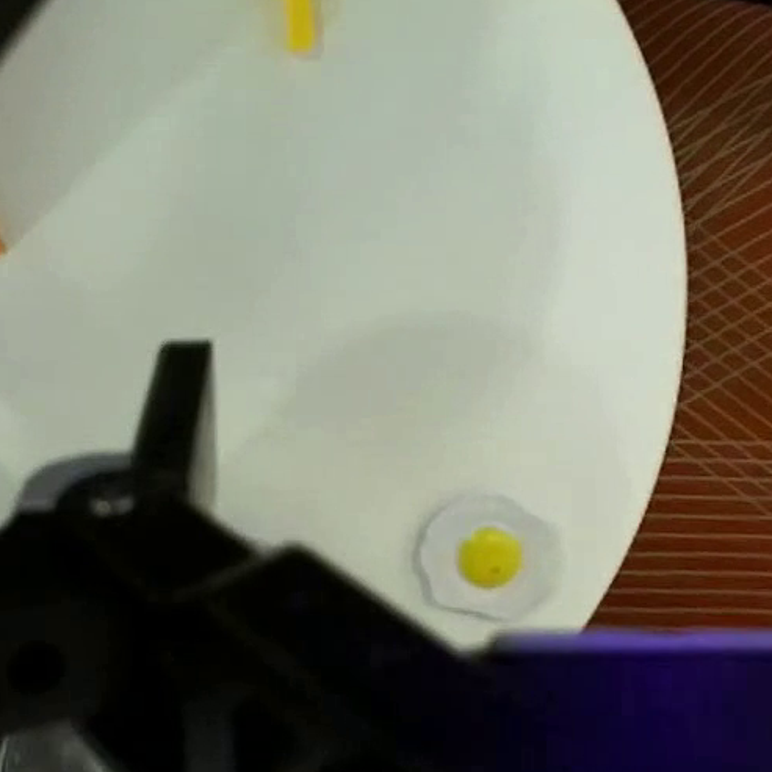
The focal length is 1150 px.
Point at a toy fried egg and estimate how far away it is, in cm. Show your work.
Pixel: (487, 559)
Endpoints: (422, 539), (556, 572)
Size in the image = √((556 - 422)² + (572 - 539)²) = 138 px
Physical size ≈ 7.0 cm
Distance from the camera = focal length · physical size / size in the image = 1150 · 7.0 / 138 = 58.3 cm
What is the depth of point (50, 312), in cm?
55.8
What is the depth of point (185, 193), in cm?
55.6
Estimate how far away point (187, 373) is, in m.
0.15
